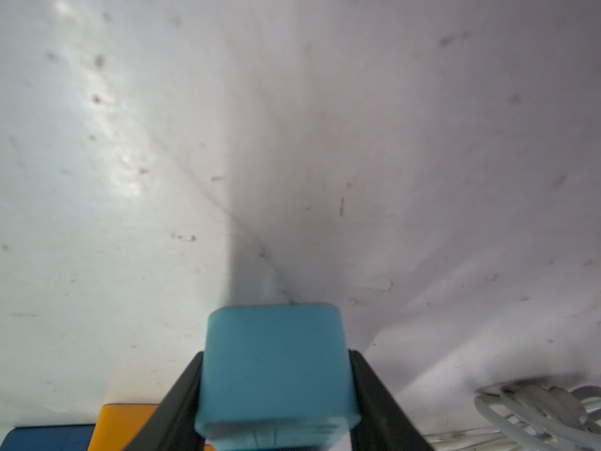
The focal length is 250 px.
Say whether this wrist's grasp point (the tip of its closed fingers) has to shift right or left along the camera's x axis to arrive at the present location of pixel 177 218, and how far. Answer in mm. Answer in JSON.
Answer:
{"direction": "left", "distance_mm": 22}

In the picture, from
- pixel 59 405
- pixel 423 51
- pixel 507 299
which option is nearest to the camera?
pixel 423 51

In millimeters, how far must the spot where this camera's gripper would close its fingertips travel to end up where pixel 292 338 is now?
19

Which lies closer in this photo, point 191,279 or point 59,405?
point 191,279

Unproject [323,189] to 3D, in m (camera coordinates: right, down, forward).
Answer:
(0.005, -0.008, 0.057)

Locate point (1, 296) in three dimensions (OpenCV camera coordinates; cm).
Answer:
(-9.0, 2.0, 6.9)

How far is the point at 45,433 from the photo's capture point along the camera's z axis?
16.6 centimetres

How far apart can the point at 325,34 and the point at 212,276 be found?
62mm

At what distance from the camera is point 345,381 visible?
80 mm

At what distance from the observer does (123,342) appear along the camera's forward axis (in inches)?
3.73

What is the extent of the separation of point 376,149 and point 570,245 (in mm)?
72

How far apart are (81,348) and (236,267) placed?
8.1 centimetres

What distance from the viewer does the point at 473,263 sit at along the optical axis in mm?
81

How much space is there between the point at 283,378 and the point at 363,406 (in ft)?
0.082

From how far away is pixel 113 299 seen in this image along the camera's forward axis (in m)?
0.076

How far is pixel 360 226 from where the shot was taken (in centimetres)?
6.6

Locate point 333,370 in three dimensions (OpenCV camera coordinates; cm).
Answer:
(1.0, 4.2, 8.1)

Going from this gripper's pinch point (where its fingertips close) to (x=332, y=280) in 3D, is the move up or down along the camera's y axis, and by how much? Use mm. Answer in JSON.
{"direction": "up", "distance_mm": 33}

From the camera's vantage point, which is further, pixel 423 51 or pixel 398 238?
pixel 398 238

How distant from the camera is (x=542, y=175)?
0.200 ft

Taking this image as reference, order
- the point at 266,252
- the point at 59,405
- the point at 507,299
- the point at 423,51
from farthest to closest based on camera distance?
the point at 59,405, the point at 507,299, the point at 266,252, the point at 423,51

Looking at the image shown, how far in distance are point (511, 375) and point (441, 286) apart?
12.7cm

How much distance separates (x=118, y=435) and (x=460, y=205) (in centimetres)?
19.9

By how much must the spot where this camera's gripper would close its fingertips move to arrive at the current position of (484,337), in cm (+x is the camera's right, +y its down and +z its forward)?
(8.9, -0.3, 2.4)

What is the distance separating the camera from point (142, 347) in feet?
0.324

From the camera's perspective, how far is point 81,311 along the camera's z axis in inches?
3.07

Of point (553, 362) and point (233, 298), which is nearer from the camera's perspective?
point (233, 298)
